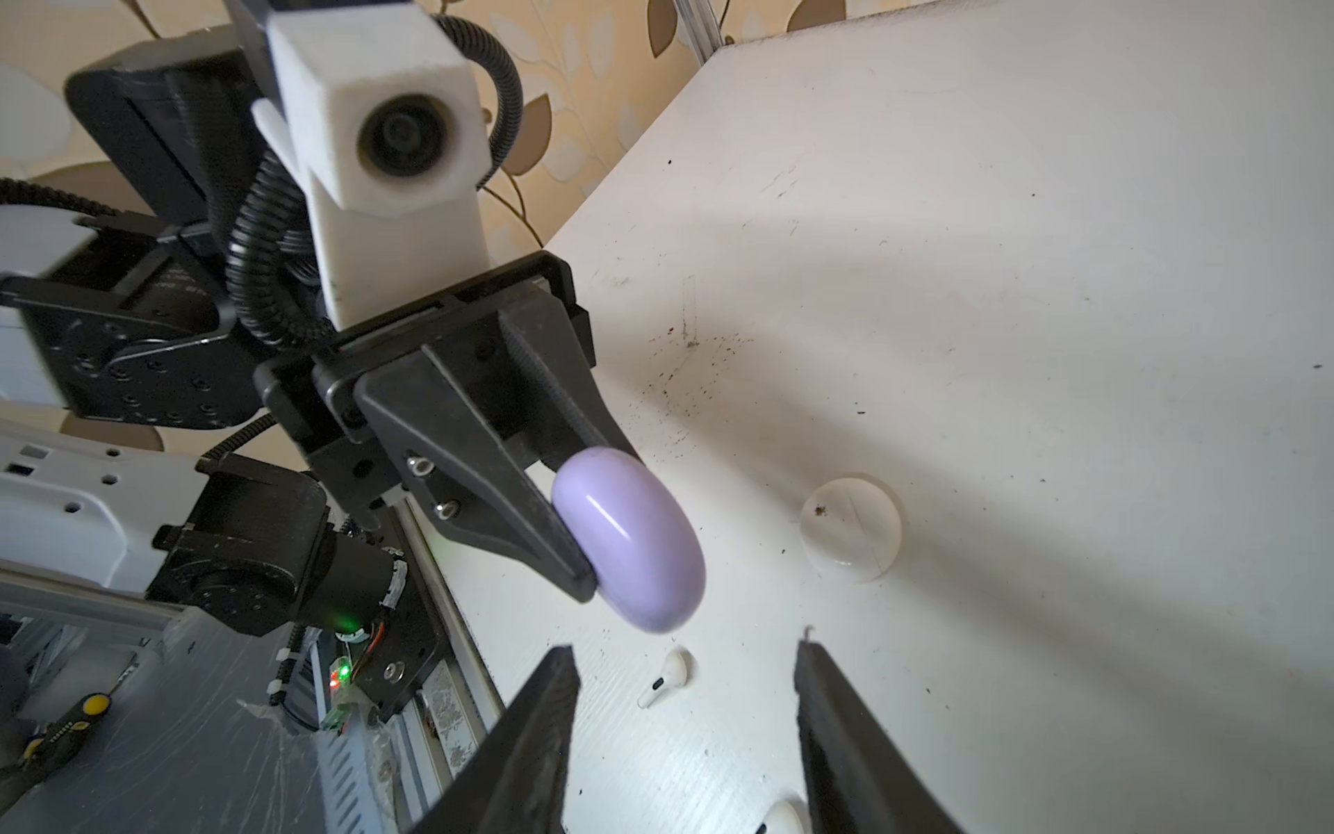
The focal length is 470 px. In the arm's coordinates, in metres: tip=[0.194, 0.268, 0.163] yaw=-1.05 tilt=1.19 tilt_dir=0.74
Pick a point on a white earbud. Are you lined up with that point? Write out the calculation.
White earbud: pixel (674, 673)
Where the gripper would land, going straight down: (845, 748)
Offset right in the picture ≈ -0.082 m
Offset up in the picture ≈ 0.033 m
Picture right, in the arm's axes = (cos(yaw), sin(yaw)) = (cos(-1.05), sin(-1.05)) = (0.498, -0.867)
Picture up, in the arm's axes = (-sin(yaw), cos(yaw)) = (0.867, 0.498)
Move = offset right · picture right + offset up · picture up = -0.082 · (0.498, -0.867) + 0.033 · (0.867, 0.498) = (-0.012, 0.088) m
New position = tip + move = (0.194, 0.268) + (-0.012, 0.088) = (0.182, 0.356) m
Distance to move = √((-0.012)² + 0.088²) = 0.089 m
Lined up (within 0.02 m)? 0.089 ≥ 0.02, so no
